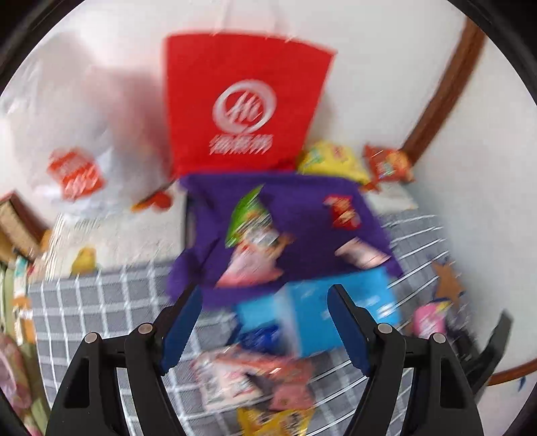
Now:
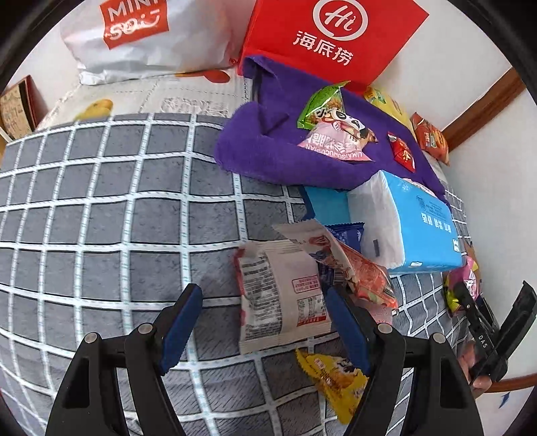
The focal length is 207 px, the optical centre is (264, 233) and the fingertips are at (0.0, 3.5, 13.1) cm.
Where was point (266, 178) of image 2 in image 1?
[207, 306]
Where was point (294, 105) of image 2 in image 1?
[223, 218]
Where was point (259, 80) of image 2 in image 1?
[190, 205]
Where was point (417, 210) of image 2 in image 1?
[317, 311]
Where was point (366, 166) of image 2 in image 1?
[276, 280]
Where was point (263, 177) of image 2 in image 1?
[203, 309]
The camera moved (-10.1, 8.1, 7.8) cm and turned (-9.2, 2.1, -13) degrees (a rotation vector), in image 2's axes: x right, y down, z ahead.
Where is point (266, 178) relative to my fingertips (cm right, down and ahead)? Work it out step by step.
In image 1: (207, 306)
Lens distortion: too large to triangulate
Depth ≈ 16.7 cm
Right of the camera = (x - centre x) * depth / focal length = (266 - 264) * 16.7 / 207 = 0.2 cm
Down from the camera = (y - centre y) * depth / focal length = (178 - 233) * 16.7 / 207 = -4.4 cm
From the fingertips = (right, down, depth) - fingertips = (0.2, -4.4, 16.7) - (0.0, 3.5, 13.1) = (0.2, -7.9, 3.6) cm
Between the fingers? no
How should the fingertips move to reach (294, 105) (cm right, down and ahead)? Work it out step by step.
In image 1: (223, 218)
Lens distortion: too large to triangulate
Depth ≈ 23.8 cm
Right of the camera ≈ 4.0 cm
Down from the camera ≈ -17.3 cm
From the fingertips = (right, down, depth) - fingertips = (4.0, -17.3, 23.8) - (0.0, 3.5, 13.1) = (4.0, -20.8, 10.7) cm
Between the fingers? no
